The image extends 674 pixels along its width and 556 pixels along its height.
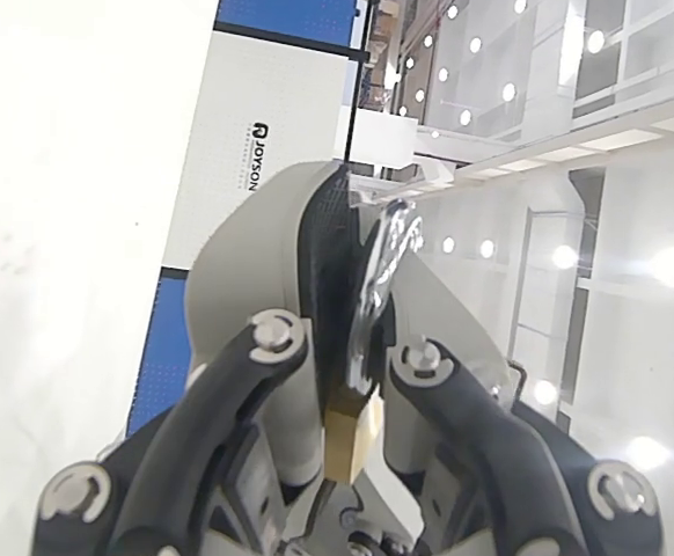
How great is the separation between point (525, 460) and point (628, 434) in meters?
5.691

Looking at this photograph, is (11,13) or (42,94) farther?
(42,94)

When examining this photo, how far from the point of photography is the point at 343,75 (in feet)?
10.008

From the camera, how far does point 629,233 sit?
17.053ft

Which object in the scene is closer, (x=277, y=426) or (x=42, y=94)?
(x=277, y=426)

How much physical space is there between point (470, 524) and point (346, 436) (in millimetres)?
46

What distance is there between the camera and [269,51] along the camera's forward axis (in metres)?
2.990

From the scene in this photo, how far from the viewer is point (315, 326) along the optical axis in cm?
11.1

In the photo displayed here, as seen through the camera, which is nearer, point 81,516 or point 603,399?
point 81,516

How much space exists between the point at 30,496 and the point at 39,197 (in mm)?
222

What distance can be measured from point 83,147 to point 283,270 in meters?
0.274

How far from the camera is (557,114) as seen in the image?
5.666m

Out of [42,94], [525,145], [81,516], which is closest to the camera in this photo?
[81,516]

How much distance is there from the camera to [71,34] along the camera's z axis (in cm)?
27.2

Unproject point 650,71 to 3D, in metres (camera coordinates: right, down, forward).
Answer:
(2.830, -1.852, 4.671)

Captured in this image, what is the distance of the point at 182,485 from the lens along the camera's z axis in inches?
3.01

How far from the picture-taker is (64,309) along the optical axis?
1.201ft

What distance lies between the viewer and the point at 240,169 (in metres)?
3.067

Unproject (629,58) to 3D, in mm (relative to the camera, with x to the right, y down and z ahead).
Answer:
(2737, -2039, 4843)

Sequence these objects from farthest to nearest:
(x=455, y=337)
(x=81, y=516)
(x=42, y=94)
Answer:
(x=42, y=94), (x=455, y=337), (x=81, y=516)

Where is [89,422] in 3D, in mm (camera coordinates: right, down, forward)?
(-220, 128, 510)

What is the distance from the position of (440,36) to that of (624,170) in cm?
320.9

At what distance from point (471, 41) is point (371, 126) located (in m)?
2.064
